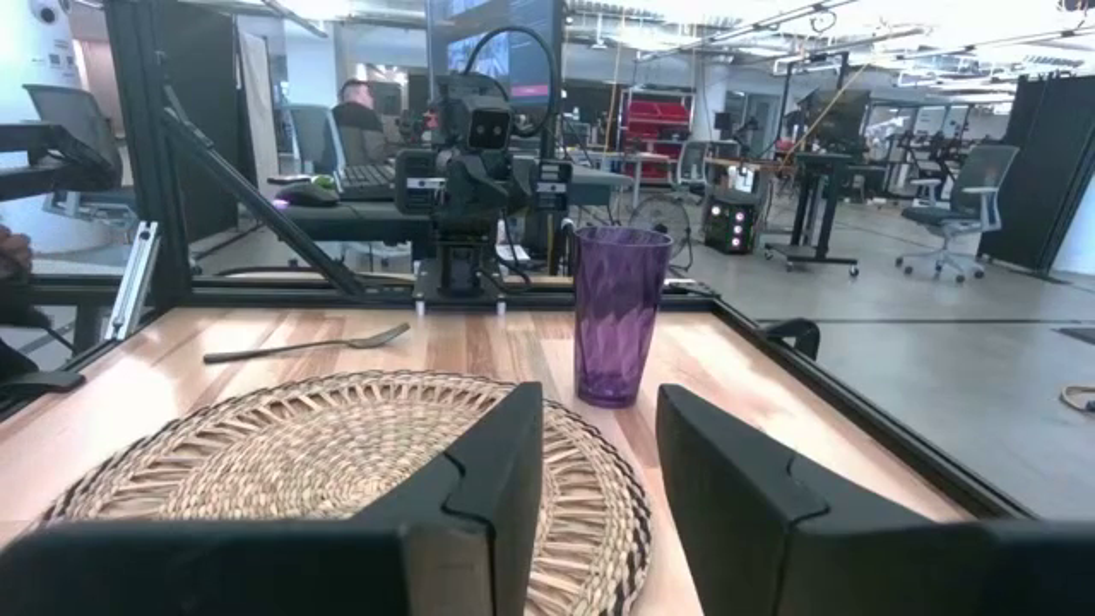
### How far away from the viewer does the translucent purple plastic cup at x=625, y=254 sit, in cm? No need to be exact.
I'd estimate 46cm.

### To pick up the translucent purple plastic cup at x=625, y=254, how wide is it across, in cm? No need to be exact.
Somewhere near 7cm.

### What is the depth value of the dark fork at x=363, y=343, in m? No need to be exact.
0.62m, roughly.

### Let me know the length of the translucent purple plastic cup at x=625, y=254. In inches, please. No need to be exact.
That's around 7in.

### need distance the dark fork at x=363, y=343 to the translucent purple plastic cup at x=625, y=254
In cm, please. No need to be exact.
Somewhere around 33cm.

